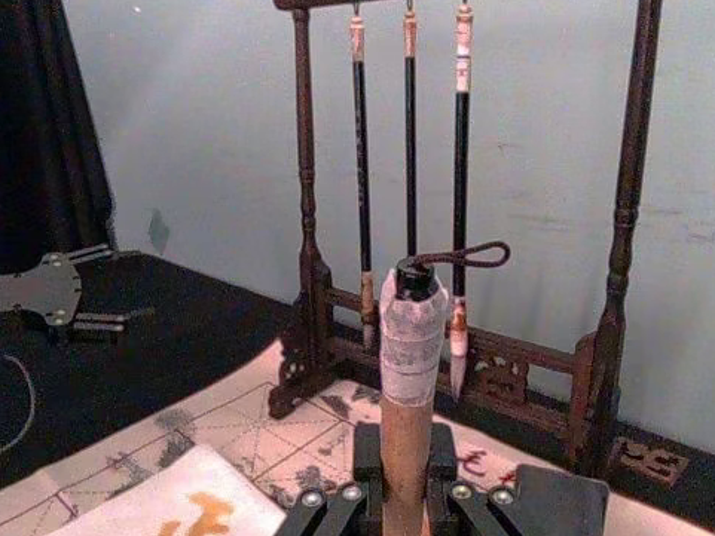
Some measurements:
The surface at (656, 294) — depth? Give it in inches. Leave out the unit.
17
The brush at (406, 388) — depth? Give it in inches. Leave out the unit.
5
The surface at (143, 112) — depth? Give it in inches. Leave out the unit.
34
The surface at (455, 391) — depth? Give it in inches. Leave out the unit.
17
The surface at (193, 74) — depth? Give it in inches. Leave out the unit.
30
